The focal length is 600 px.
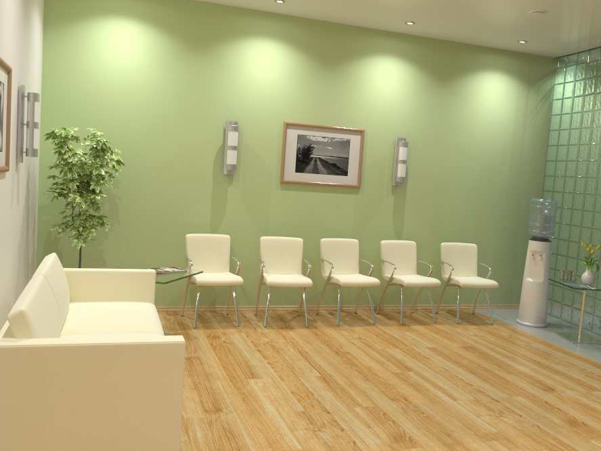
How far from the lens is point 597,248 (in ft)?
21.0

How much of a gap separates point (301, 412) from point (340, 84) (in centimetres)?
412

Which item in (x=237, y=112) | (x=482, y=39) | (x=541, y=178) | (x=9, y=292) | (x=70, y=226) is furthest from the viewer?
(x=541, y=178)

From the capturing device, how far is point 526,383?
4.96 m

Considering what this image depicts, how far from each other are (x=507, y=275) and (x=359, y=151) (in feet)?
8.91

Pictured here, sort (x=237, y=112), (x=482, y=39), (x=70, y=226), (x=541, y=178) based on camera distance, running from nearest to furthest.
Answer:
(x=70, y=226) → (x=237, y=112) → (x=482, y=39) → (x=541, y=178)

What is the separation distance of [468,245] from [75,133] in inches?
186

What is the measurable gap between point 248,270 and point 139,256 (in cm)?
121

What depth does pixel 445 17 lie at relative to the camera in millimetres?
6322

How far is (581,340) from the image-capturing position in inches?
254

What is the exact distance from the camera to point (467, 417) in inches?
164

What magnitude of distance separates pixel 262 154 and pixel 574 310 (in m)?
4.24

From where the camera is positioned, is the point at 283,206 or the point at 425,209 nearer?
the point at 283,206

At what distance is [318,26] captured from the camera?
6815mm

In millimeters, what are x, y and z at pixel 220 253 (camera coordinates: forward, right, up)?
(6549, -864, -305)

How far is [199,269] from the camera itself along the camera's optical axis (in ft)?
21.1

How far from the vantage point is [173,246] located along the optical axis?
658 cm

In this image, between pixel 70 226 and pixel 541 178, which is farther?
pixel 541 178

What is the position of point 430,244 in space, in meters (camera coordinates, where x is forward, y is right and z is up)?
(7.54, 1.64, -0.23)

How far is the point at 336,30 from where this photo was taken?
688cm

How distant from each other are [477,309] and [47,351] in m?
6.13

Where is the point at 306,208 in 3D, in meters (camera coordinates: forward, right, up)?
(7.00, 0.07, 0.19)

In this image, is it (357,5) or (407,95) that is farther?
(407,95)
